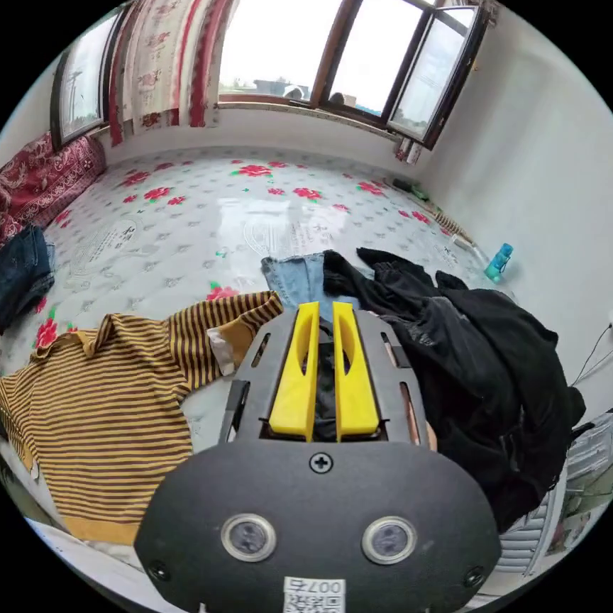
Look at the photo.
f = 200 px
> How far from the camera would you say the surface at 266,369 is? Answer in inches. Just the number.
3
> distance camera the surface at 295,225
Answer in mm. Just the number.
733
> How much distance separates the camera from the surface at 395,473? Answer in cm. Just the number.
4
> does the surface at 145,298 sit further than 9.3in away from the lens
Yes
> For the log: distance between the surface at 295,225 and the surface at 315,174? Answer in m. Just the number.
0.66
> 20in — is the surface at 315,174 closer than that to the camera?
No
